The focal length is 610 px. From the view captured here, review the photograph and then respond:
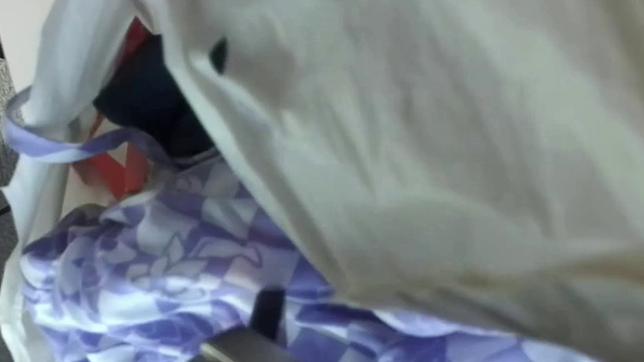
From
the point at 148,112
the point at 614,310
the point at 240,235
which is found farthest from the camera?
the point at 148,112

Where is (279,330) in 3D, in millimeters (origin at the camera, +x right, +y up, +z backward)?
(-9, -32, -127)

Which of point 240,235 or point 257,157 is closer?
point 257,157

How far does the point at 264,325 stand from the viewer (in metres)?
0.128

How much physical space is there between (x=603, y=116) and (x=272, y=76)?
0.217 ft

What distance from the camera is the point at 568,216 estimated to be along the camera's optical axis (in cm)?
11.6

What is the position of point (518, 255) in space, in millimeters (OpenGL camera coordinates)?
(39, -15, -119)

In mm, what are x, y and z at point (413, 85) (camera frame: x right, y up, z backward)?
(19, 19, -126)

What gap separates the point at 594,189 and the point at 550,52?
27 millimetres

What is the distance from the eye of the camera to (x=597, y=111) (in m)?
0.113

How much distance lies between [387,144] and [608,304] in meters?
0.053

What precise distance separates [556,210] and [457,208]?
19 mm

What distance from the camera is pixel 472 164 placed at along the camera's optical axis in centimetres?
12.2

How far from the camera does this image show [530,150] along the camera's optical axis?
0.387 feet

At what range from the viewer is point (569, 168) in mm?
115

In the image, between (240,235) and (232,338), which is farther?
(240,235)

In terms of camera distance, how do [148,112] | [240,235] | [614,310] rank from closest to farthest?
1. [614,310]
2. [240,235]
3. [148,112]

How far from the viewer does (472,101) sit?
12.2cm

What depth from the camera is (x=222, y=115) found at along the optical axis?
132 mm

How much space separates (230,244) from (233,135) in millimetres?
37

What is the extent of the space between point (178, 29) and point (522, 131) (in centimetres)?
7.4

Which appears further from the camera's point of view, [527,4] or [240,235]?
[240,235]

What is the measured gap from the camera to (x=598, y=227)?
11.4 centimetres
